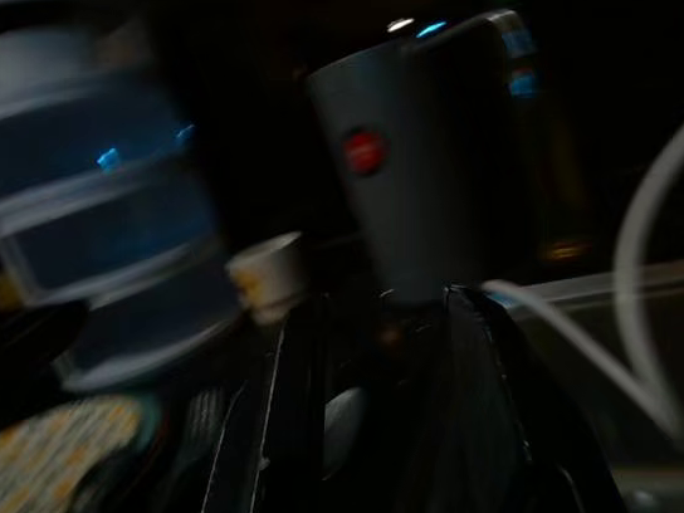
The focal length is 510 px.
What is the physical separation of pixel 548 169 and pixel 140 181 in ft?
1.372

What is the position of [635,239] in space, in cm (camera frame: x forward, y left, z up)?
(34.0, -19.8, 1.2)

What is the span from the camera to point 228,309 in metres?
0.622

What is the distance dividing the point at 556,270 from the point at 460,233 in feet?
0.327

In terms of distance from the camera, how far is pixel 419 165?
0.458 meters

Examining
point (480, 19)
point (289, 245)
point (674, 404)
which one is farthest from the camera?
point (289, 245)

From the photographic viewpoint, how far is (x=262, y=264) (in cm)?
57.8

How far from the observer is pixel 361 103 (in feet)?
1.469

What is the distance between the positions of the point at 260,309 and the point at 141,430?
22.6 cm

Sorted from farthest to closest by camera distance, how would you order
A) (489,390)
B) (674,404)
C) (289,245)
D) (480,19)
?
(289,245), (480,19), (674,404), (489,390)

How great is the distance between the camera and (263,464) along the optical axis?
0.064 meters

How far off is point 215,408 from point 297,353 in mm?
321

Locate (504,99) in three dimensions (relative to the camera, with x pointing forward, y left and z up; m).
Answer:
(0.464, -0.150, 0.146)

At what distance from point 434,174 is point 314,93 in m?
0.133

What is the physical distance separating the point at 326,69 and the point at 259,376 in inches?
16.30

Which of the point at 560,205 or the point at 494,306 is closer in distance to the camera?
the point at 494,306

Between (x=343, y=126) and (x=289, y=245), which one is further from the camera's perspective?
(x=289, y=245)

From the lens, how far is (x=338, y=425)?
1.019 feet

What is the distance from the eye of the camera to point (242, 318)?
633 mm

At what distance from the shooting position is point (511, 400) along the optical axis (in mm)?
71

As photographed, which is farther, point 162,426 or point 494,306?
point 162,426

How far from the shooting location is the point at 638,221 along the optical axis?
343 millimetres

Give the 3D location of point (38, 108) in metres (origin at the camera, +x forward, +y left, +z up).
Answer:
(0.513, 0.308, 0.150)
